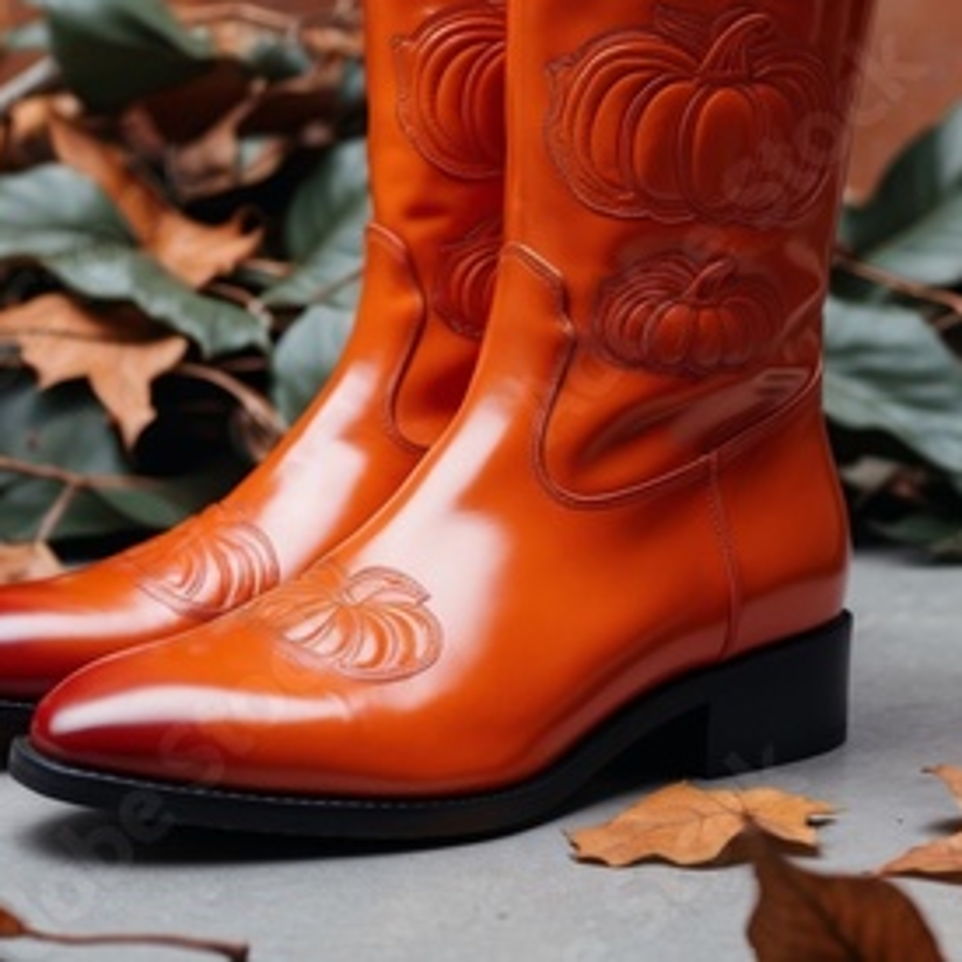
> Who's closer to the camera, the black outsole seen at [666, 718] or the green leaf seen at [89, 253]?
Closer: the black outsole
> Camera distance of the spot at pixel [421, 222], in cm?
115.3 centimeters or so.
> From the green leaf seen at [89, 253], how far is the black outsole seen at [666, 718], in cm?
That's roughly 45.2 centimeters.
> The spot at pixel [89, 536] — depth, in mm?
About 1437 millimeters.
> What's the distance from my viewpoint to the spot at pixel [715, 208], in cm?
I'd say 108.2 centimeters.
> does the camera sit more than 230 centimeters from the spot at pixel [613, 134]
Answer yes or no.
No.
